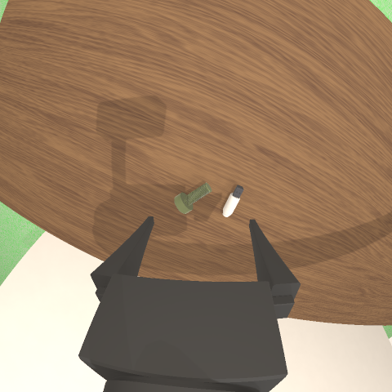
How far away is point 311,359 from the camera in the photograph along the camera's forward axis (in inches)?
23.33

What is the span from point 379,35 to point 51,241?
0.92 m

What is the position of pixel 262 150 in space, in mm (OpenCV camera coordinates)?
(70, -49, 217)

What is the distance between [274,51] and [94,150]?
0.22 meters

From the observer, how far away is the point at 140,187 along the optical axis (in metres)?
0.25

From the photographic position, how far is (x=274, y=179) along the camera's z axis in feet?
0.76

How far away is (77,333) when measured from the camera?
0.43 meters

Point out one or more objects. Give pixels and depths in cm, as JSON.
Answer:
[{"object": "bolt", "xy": [192, 197], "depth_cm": 23.3}, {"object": "plug", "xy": [233, 201], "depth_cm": 23.5}]

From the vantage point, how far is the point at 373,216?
24.2 centimetres

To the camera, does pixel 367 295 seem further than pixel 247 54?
Yes

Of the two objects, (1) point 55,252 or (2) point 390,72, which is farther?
(1) point 55,252

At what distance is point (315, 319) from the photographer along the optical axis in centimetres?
37.4

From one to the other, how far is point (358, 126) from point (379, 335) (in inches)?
58.49

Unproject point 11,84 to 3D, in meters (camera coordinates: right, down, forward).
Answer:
(-0.259, -0.151, 0.194)

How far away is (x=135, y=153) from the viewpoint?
0.23 meters

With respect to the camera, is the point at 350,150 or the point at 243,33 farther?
the point at 350,150

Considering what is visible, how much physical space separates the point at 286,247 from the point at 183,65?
261mm

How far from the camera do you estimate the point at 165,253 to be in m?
0.30
